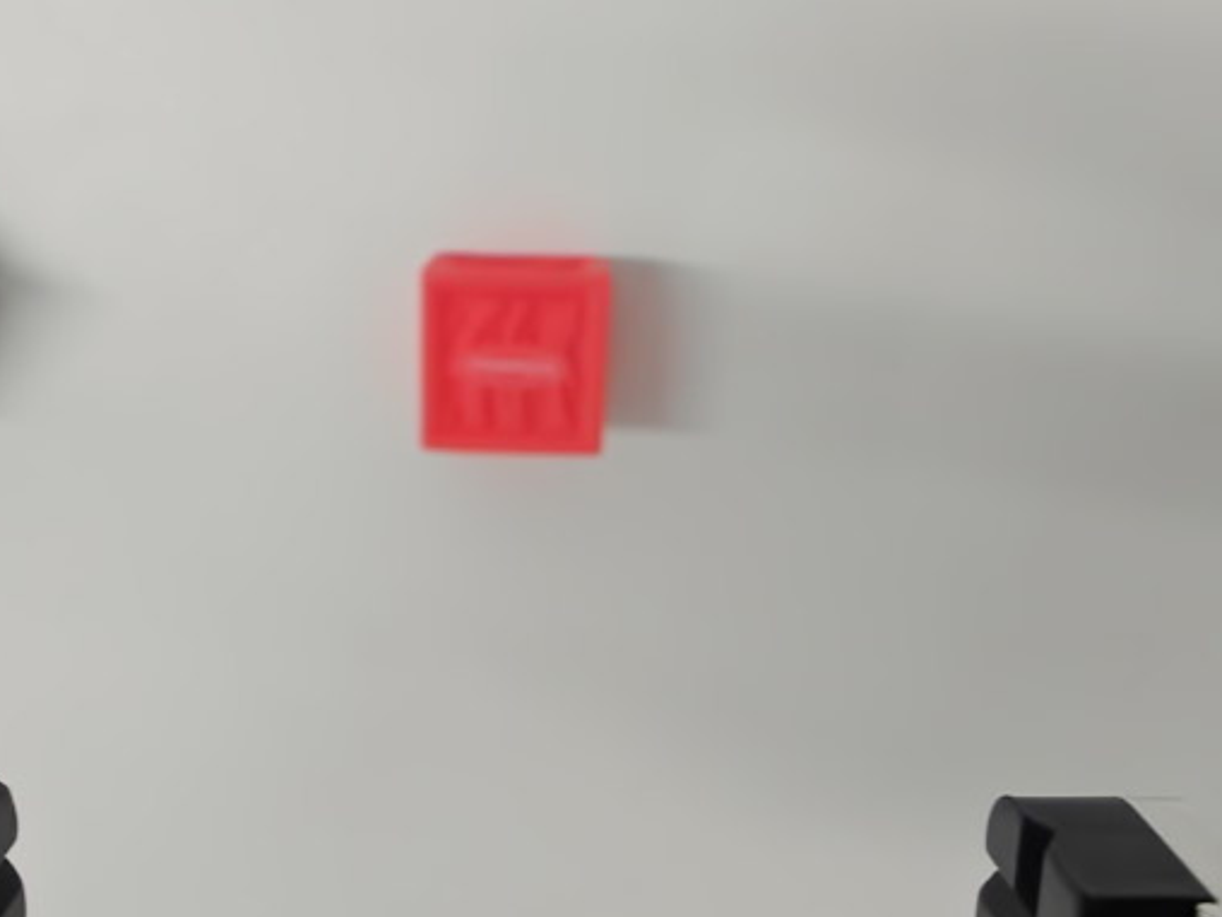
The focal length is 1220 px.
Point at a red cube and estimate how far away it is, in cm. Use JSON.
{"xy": [515, 328], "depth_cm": 35.1}
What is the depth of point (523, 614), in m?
0.429
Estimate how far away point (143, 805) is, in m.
0.450
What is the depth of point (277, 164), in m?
0.388
